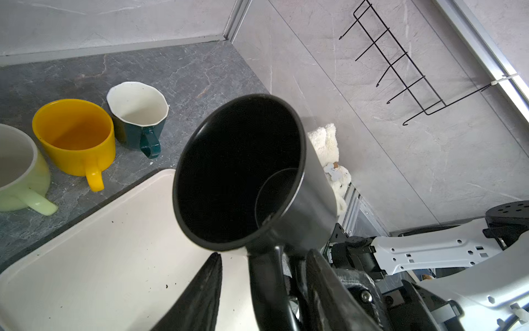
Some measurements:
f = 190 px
If one arm comes in from the left edge of the photo and another from the right, which arm is nearer to the yellow mug near [72, 124], right or left?
A) left B) right
A
A puck slides from the beige plastic tray near [92, 280] horizontally toward the right border of the image. Will it go over the image's central vertical line?
A) no B) yes
B
